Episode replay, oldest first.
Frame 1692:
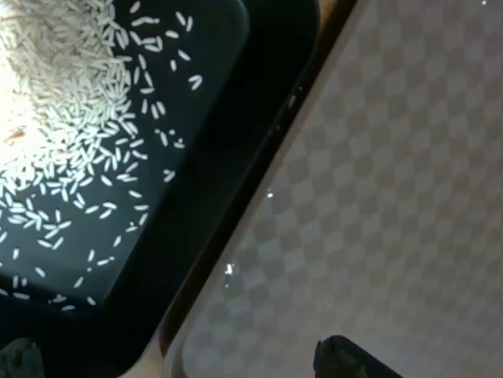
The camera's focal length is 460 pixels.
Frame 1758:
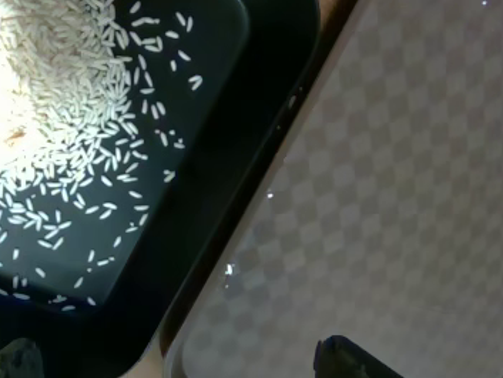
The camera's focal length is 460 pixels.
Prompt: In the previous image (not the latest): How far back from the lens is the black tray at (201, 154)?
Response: 8.4 inches.

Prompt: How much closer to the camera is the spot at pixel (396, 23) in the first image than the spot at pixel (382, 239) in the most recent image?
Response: 1.7 inches.

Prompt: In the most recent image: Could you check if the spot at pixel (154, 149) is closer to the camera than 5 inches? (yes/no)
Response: No.

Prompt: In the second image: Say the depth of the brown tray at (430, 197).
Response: 11.5 inches.

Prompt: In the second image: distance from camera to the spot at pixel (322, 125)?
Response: 9.6 inches.

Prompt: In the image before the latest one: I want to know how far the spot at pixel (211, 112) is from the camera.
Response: 8.4 inches.

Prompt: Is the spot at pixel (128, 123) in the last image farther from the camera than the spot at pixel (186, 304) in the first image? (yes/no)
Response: No.

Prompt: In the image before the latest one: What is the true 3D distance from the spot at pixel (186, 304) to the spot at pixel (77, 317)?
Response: 2.2 inches.

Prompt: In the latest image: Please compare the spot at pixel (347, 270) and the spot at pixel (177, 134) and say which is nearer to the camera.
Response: The spot at pixel (177, 134).

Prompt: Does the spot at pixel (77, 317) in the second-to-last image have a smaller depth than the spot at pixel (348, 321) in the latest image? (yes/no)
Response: Yes.

